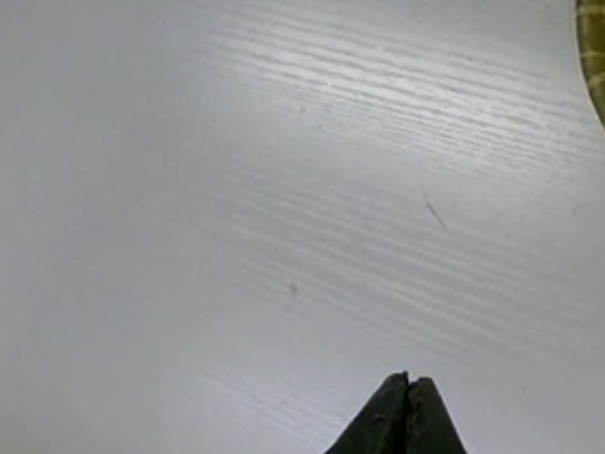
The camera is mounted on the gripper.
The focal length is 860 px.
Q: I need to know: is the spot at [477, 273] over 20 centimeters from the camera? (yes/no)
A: Yes.
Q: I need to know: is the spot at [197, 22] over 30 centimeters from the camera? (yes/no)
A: Yes.
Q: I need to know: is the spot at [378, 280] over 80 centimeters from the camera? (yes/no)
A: No.
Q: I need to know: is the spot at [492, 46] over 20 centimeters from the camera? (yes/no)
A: Yes.
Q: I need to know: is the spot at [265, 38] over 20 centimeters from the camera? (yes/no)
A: Yes.
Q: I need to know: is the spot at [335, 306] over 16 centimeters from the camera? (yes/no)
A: Yes.
